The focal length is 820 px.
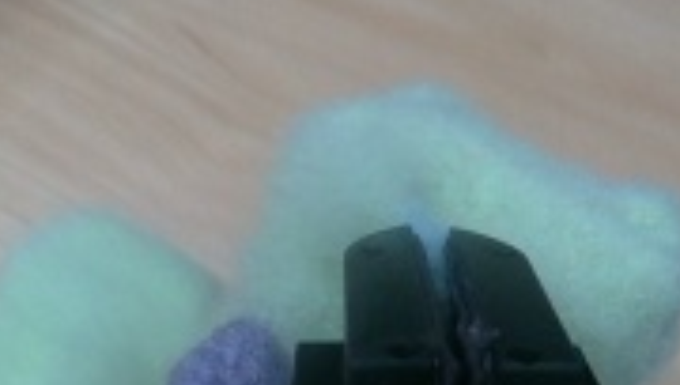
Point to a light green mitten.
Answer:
(568, 217)

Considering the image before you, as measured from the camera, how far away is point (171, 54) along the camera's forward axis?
0.977ft

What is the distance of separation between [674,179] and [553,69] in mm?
61

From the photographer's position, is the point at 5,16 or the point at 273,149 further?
the point at 5,16

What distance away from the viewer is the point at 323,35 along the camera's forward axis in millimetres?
309

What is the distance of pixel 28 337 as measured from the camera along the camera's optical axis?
200mm

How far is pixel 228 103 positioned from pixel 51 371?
0.392ft

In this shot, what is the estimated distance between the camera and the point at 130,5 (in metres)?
0.314

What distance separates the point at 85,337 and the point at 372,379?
0.448ft

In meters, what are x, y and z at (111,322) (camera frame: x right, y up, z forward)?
(-0.055, -0.032, 0.197)

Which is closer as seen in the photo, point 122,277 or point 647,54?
point 122,277

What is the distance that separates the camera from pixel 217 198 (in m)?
0.256

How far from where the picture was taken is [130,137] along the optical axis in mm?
271

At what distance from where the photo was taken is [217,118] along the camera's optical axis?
0.279 meters

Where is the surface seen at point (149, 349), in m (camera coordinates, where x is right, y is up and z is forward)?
(-0.045, -0.037, 0.193)

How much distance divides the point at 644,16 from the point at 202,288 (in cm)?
21.5

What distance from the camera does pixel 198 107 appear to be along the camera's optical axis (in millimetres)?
282

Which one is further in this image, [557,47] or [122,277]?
[557,47]
